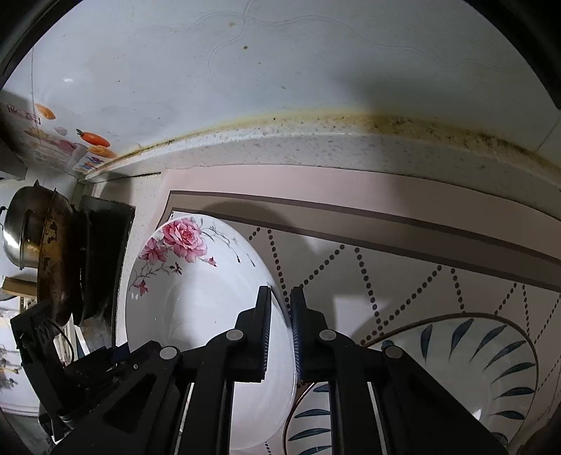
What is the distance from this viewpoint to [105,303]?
0.295m

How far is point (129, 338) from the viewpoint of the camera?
178mm

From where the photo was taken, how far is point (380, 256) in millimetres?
127

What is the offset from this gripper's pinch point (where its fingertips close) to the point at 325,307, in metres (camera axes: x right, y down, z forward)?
(0.030, 0.009, 0.007)

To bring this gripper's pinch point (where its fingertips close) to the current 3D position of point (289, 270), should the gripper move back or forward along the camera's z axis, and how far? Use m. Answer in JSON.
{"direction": "forward", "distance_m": 0.024}

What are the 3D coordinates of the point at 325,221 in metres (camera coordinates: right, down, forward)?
(0.032, -0.012, 0.148)

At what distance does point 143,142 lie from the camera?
0.205 m

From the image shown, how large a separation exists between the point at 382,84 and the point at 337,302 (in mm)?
129

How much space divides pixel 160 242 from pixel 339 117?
18.7 cm

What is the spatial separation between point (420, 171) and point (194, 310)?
21.3 cm

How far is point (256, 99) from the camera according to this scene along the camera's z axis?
112mm

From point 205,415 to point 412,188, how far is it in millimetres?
157

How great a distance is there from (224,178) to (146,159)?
4.92 inches

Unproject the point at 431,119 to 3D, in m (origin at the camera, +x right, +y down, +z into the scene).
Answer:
(0.081, -0.063, 0.081)

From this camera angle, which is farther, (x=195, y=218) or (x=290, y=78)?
(x=195, y=218)

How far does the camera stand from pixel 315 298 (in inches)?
5.55

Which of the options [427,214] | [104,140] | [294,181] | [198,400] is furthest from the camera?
[104,140]

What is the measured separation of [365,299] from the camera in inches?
4.96

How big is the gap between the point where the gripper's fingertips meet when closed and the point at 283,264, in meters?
0.033

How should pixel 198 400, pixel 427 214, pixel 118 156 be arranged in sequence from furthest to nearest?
1. pixel 118 156
2. pixel 427 214
3. pixel 198 400

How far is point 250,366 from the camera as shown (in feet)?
0.211

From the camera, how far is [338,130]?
0.363 feet

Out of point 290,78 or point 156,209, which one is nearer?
point 290,78

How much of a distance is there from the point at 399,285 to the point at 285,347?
85 millimetres

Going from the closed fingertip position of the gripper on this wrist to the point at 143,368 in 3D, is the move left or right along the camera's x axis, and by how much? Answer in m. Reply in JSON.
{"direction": "left", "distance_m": 0.046}

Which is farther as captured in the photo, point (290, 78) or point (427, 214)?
point (427, 214)

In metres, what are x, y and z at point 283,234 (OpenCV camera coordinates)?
(0.003, -0.003, 0.162)
